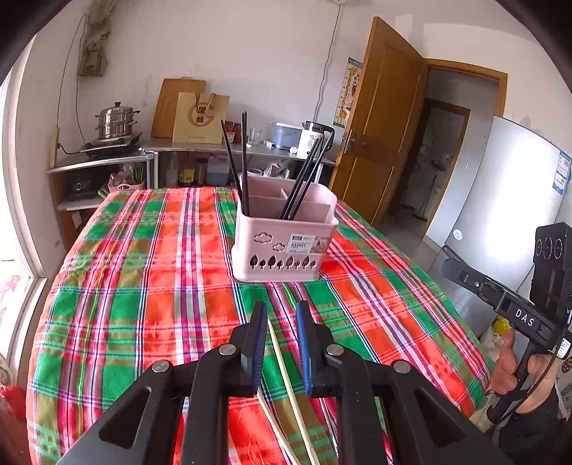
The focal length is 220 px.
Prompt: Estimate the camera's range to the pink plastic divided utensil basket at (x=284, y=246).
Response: 32.1 cm

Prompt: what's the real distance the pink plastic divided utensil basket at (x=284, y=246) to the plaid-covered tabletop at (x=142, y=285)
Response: 22.0 cm

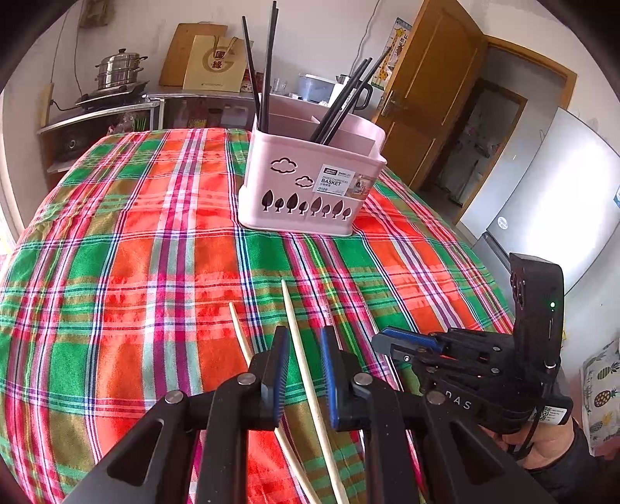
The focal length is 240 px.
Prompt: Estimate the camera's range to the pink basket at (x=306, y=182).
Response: 23.7 cm

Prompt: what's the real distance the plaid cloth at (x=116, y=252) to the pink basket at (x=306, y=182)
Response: 20.8 cm

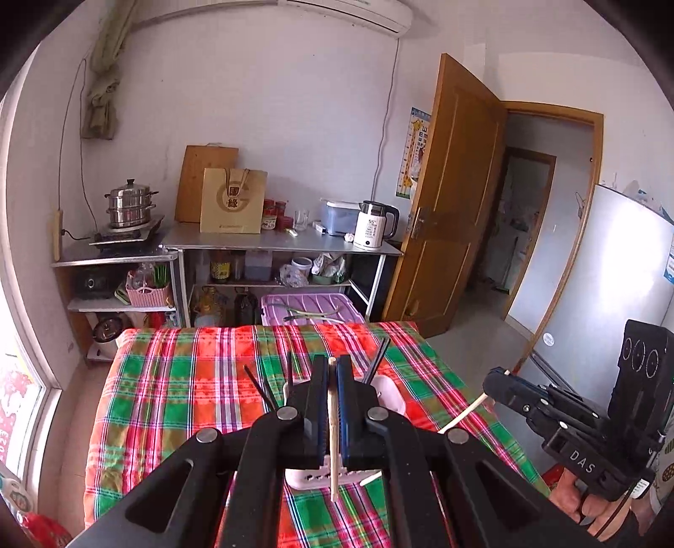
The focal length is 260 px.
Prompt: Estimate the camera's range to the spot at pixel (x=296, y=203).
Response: 149.5 cm

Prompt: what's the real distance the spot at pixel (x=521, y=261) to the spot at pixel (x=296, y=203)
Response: 350.9 cm

